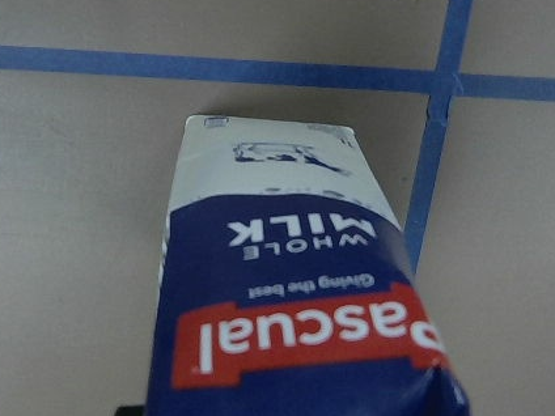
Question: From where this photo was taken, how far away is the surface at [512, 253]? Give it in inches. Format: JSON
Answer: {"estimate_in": 12.1}

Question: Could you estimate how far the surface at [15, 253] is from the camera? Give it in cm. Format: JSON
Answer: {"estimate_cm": 29.2}

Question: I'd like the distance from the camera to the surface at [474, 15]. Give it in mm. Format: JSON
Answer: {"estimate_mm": 258}

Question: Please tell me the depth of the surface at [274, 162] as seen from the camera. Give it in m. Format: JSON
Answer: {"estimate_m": 0.192}

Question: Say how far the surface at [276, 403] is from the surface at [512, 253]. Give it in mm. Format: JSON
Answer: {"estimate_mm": 228}

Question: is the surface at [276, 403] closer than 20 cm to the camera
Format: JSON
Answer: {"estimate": true}

